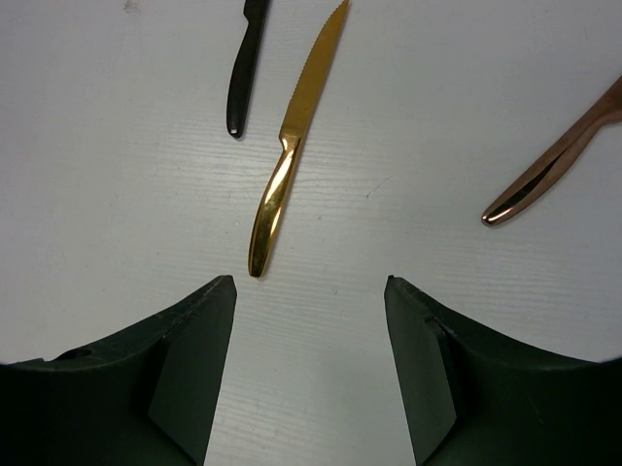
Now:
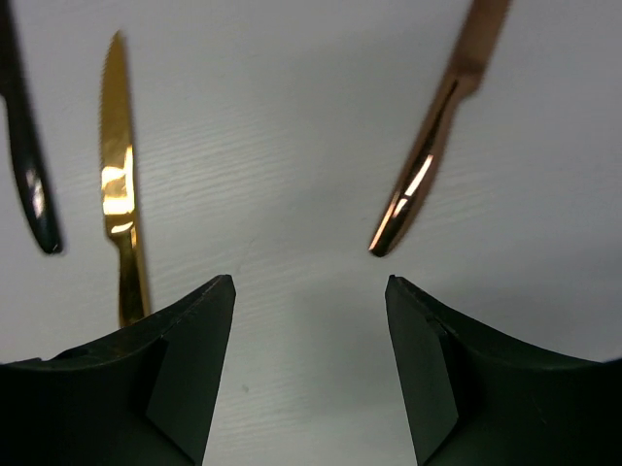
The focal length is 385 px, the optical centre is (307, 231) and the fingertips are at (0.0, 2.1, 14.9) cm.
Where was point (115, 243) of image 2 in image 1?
[283, 141]
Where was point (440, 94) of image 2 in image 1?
[591, 115]
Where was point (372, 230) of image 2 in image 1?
[490, 204]
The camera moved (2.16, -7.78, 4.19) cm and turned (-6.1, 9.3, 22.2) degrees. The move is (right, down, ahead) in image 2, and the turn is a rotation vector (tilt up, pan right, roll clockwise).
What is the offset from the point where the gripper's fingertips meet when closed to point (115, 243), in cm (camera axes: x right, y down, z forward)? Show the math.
In image 1: (283, 141)
Lens distortion: small
With the camera's turn undone = (283, 141) rotated by (6.1, -9.3, -22.2) degrees = (176, 123)
Parallax in y = 123 - 243 = -120 px
Pixels from centre = 123 - 231 = -108 px
Depth = (focal length * move down - pixels from centre * move ahead) / parallax = (385 * (-7.78) - (-108) * 4.19) / (-120) = (-2995.3 - (-452.52)) / (-120) = -2542.78 / (-120) = 21.2 cm
Right of the camera = (x - centre x) * depth / focal length = (115 - 307) * 21.2 / 385 = -10.6 cm
Down from the camera = (y - centre y) * depth / focal length = (243 - 231) * 21.2 / 385 = 0.7 cm
From the fingertips = (right, down, depth) - fingertips = (-10.6, 0.7, 21.2) - (0.0, 2.1, 14.9) = (-10.6, -1.4, 6.3) cm
Between the fingers? no
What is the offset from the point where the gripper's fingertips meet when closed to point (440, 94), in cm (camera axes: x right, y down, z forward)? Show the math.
In image 1: (591, 115)
Lens distortion: small
With the camera's turn undone = (591, 115) rotated by (6.1, -9.3, -22.2) degrees = (449, -3)
Parallax in y = -3 - 94 = -97 px
Pixels from centre = -3 - 231 = -234 px
Depth = (focal length * move down - pixels from centre * move ahead) / parallax = (385 * (-7.78) - (-234) * 4.19) / (-97) = (-2995.3 - (-980.46)) / (-97) = -2014.84 / (-97) = 20.8 cm
Right of the camera: about 7.3 cm
Down from the camera: about -7.5 cm
From the fingertips = (right, down, depth) - fingertips = (7.3, -7.5, 20.8) - (0.0, 2.1, 14.9) = (7.3, -9.6, 5.9) cm
Between the fingers? no
